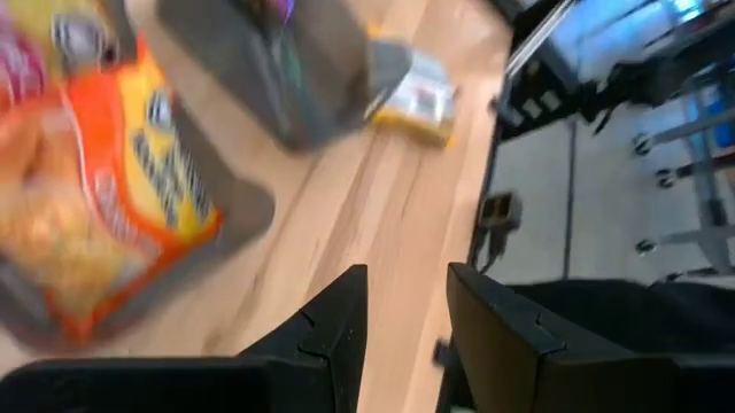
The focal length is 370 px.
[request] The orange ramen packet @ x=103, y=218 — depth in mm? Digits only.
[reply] 179
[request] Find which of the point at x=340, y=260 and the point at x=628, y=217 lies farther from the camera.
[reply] point at x=628, y=217
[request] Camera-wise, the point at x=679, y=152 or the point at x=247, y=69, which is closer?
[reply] point at x=247, y=69
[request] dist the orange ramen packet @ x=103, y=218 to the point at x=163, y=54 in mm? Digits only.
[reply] 176
